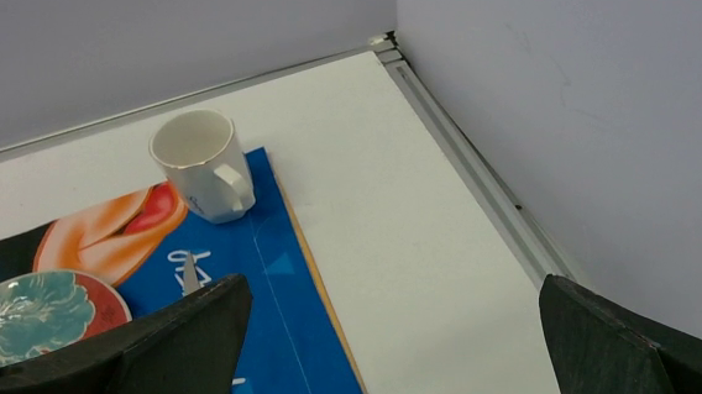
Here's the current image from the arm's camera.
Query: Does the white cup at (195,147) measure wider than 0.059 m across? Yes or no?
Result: yes
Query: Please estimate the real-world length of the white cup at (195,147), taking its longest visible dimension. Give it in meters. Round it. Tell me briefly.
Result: 0.12 m, roughly.
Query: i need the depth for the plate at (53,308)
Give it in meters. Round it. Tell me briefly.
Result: 0.48 m, roughly.
